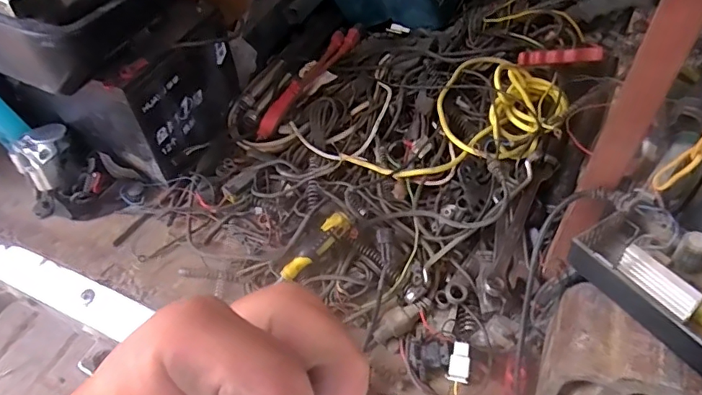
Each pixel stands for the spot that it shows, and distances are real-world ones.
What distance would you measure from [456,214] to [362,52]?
0.325 metres

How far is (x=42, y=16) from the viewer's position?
1.490 ft

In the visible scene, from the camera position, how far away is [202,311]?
10.7 centimetres

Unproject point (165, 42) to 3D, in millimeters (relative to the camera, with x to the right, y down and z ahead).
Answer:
(-210, -175, 561)

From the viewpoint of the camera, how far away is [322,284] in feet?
1.747

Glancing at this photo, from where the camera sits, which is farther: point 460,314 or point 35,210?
point 35,210

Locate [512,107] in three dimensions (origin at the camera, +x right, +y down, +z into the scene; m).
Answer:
(0.193, -0.107, 0.594)

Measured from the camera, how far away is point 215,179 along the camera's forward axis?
2.081 ft

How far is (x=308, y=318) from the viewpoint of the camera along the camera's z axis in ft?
0.430

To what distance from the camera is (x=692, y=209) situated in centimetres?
39.0

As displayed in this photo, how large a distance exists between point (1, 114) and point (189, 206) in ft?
0.886

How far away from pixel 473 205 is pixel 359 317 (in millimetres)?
176

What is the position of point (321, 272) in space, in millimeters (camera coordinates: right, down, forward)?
(-32, 81, 539)

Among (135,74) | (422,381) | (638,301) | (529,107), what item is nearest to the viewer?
(638,301)

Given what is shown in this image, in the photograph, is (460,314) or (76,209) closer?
(460,314)

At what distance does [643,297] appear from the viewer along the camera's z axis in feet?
1.070

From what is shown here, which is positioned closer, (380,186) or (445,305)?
(445,305)

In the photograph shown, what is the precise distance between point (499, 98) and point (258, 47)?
34.9cm

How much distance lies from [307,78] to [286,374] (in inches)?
24.67

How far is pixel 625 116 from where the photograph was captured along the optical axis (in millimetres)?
351

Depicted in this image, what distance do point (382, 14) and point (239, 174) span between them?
0.340m

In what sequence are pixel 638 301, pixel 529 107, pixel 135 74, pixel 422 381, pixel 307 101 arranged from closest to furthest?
pixel 638 301
pixel 422 381
pixel 135 74
pixel 529 107
pixel 307 101

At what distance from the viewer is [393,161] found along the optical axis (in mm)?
618
